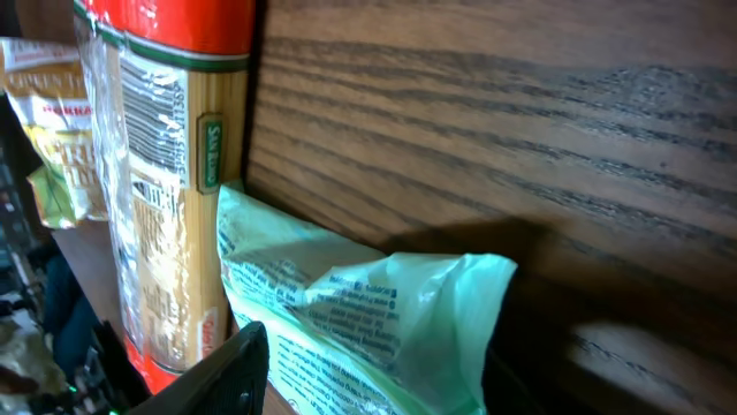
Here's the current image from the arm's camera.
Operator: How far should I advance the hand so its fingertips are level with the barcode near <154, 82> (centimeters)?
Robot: 4.8 centimeters
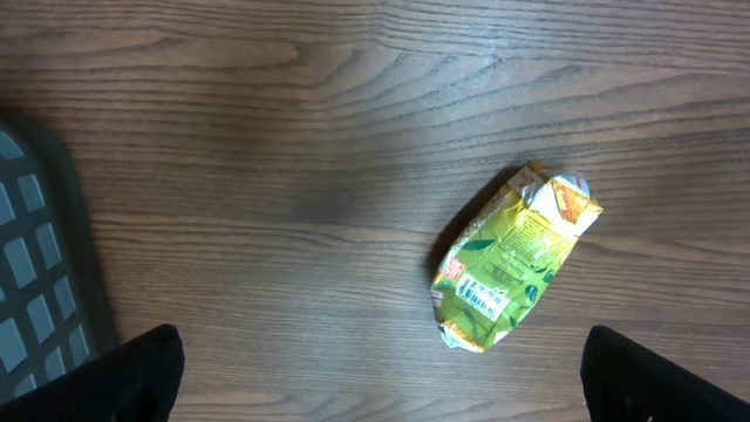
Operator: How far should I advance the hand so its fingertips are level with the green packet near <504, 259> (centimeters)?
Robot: 13.8 centimeters
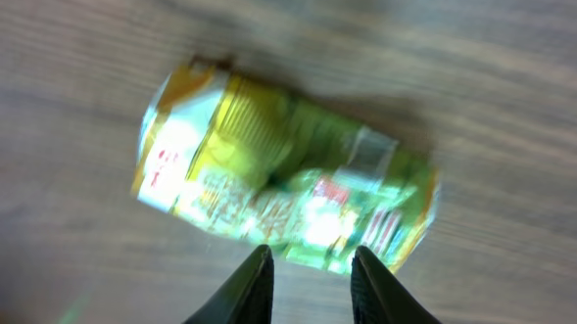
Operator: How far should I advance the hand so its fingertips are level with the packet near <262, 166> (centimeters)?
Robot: 4.9 centimeters
